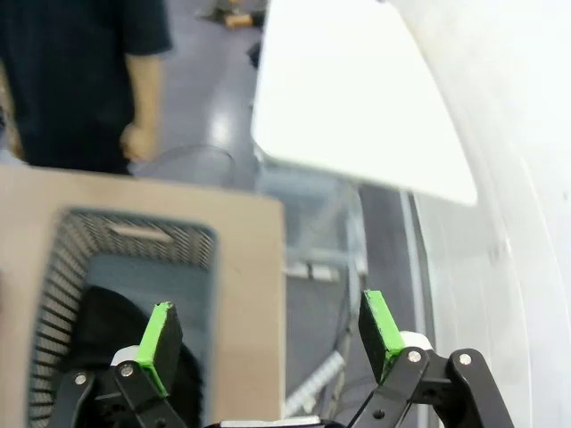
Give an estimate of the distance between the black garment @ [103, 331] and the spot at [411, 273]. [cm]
Somewhere around 158.5 cm.
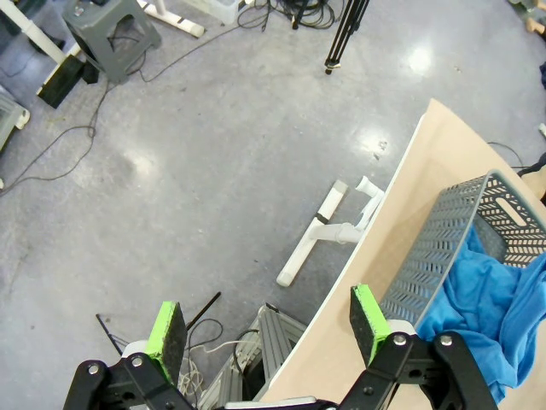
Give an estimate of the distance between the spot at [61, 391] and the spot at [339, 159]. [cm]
Somewhere around 190.2 cm.
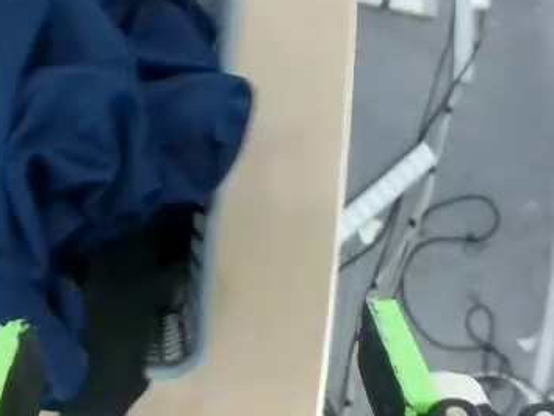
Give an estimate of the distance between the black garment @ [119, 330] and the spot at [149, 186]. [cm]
Somewhere around 9.2 cm.
